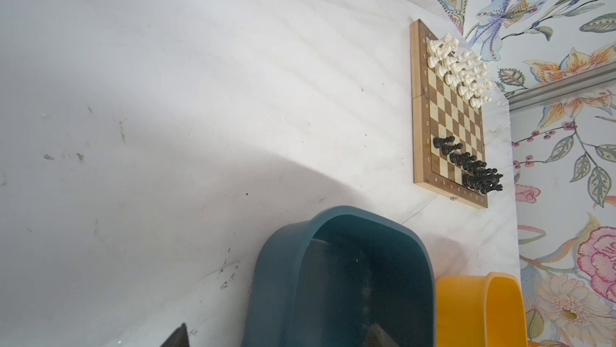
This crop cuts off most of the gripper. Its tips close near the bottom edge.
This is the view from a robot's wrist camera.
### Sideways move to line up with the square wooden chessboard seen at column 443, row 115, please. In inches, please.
right: 10.4 inches

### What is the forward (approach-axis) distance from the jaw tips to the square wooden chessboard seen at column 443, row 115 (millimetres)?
341 millimetres

